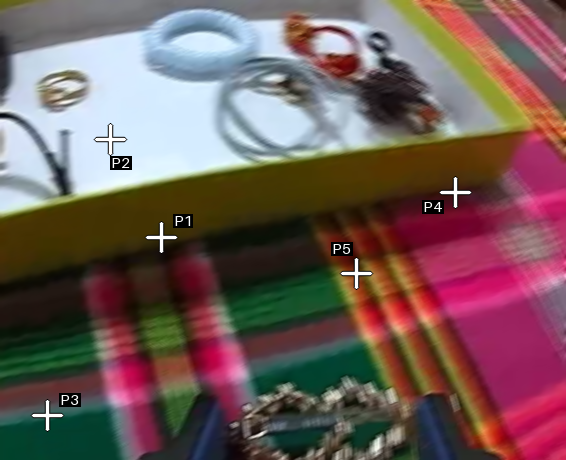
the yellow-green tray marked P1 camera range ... 15.2 cm
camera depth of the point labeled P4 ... 19.5 cm
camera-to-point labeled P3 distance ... 11.9 cm
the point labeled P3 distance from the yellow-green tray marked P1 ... 6.2 cm
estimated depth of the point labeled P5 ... 16.2 cm
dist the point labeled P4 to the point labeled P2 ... 13.6 cm
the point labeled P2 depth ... 18.2 cm
